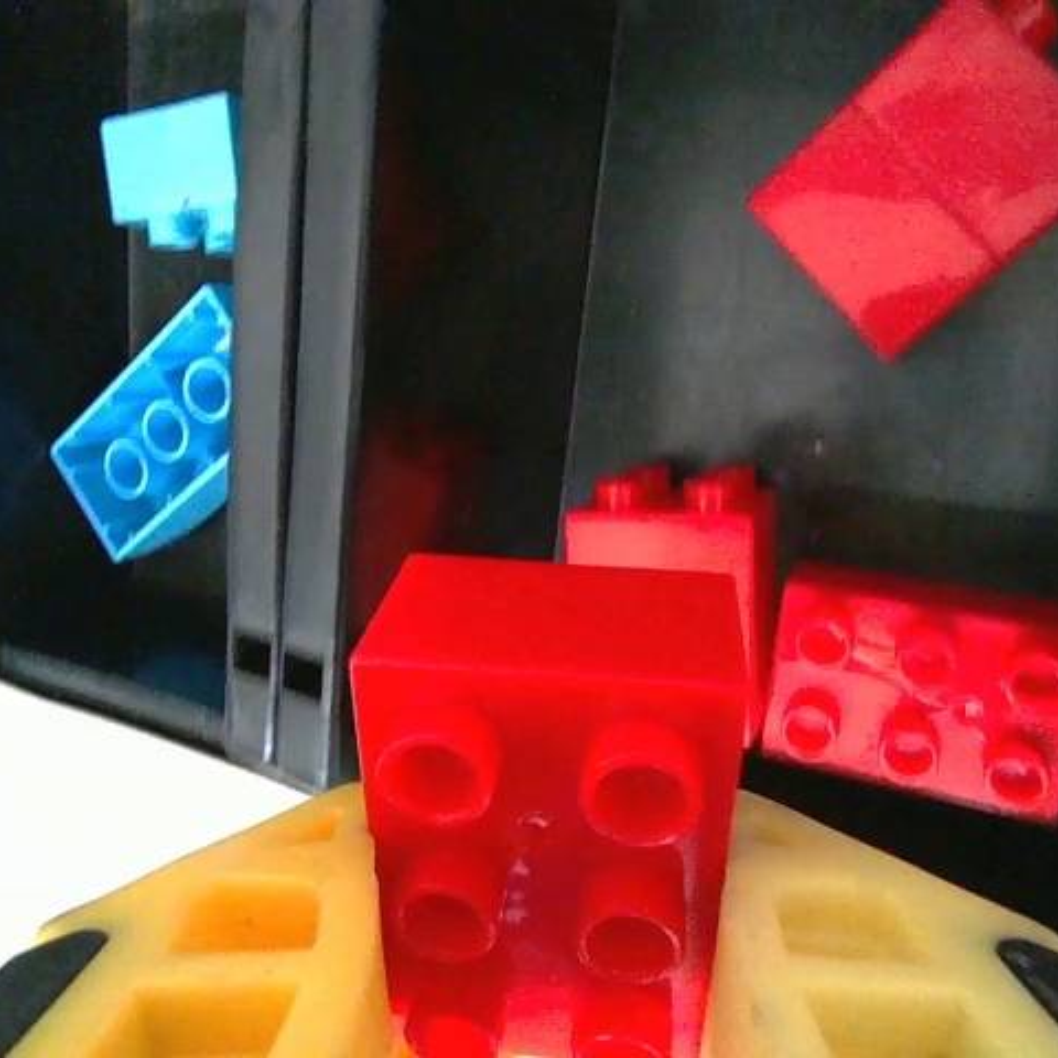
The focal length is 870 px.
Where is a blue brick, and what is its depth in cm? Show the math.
Position in the image: (173, 155)
Endpoints: (169, 104), (169, 247)
Size in pixels = 247 - 104 = 143 px
True size ≈ 2.7 cm
Distance from the camera = focal length * true size / size in pixels = 870 * 2.7 / 143 = 16.4 cm
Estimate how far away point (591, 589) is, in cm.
7.9
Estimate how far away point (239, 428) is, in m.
0.12
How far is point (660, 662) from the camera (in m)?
0.07
